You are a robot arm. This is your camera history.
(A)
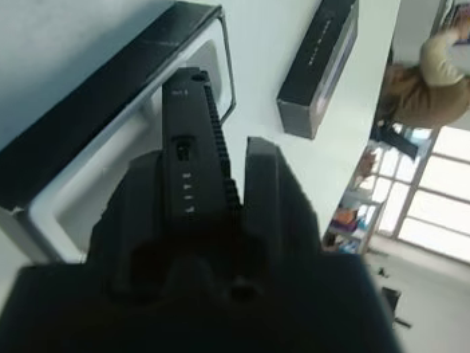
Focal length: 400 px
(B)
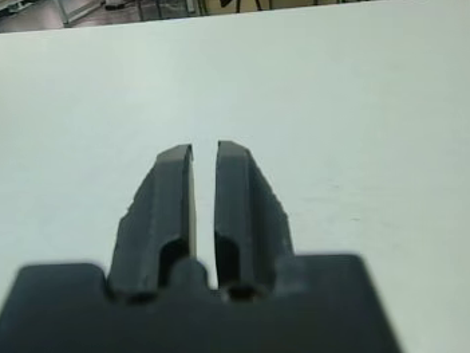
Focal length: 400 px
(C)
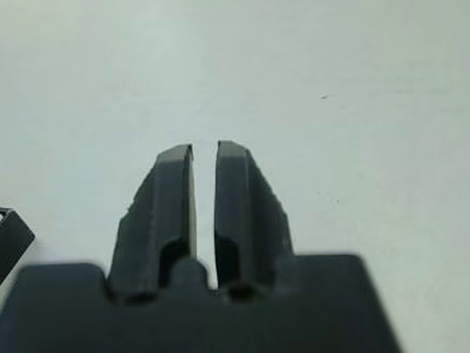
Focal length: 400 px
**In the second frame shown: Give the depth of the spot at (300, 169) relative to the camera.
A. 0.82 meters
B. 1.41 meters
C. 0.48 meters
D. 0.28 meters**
D

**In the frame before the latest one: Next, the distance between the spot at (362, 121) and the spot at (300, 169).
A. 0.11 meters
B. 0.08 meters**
B

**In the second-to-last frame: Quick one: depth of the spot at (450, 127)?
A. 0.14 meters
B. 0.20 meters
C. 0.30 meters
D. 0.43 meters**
C

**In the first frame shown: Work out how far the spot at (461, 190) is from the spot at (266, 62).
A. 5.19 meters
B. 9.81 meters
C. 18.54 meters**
A

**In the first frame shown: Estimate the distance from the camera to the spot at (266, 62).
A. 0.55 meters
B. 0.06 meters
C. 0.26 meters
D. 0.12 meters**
C

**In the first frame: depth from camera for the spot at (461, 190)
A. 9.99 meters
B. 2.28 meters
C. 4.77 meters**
C

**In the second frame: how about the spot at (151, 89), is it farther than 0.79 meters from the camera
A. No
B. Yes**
A

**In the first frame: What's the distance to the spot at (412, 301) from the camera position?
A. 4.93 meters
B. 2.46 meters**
A

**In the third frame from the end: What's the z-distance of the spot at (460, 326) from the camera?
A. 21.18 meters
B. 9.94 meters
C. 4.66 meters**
C

